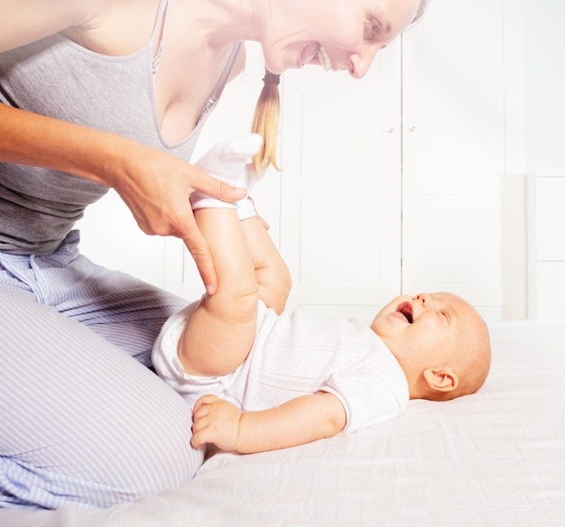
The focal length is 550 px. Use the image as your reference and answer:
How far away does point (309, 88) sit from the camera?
348 cm

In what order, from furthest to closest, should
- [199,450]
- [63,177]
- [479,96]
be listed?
[479,96] > [63,177] > [199,450]

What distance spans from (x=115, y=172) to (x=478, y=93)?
3.20 metres

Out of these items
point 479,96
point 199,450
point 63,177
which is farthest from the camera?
point 479,96

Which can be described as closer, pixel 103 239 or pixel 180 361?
pixel 180 361

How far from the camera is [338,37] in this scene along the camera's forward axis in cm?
110

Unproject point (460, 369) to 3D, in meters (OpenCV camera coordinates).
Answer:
(0.33, 0.19, 1.00)

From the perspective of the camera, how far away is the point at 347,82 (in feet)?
11.4

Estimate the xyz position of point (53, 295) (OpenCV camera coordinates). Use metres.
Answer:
(-0.42, 0.06, 1.01)

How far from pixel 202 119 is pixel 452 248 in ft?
8.43

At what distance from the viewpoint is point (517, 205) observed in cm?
335

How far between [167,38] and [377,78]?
2.67 m

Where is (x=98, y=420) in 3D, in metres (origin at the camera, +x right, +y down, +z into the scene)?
(-0.23, 0.20, 0.70)

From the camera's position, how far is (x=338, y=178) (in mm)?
3471

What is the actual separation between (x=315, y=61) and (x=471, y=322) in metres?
0.68

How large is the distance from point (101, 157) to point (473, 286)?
3.02 metres

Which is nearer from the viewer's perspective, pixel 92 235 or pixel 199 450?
pixel 199 450

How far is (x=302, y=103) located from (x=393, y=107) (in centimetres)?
57

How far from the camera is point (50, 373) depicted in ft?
2.30

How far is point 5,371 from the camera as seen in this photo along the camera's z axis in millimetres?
679

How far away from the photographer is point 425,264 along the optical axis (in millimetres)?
3418

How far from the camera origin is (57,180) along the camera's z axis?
0.97 m

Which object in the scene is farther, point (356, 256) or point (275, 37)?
point (356, 256)
